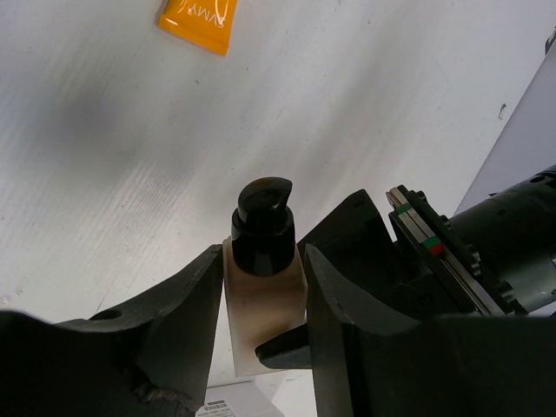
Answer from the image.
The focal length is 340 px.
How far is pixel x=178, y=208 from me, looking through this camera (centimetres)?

25.3 centimetres.

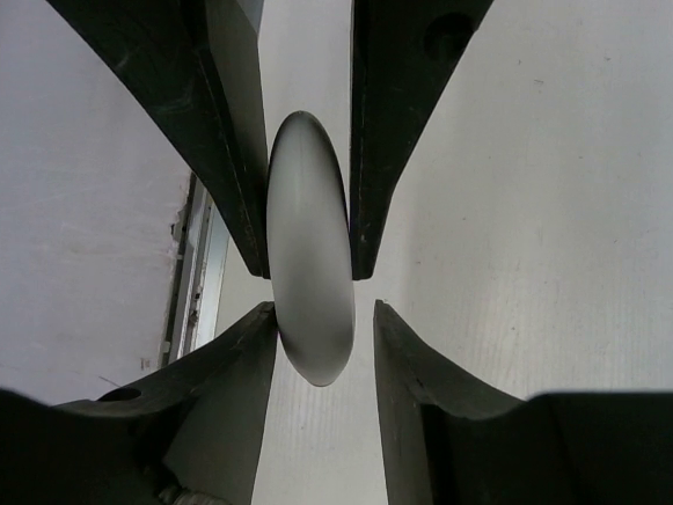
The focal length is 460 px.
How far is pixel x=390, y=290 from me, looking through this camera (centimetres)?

29.7 centimetres.

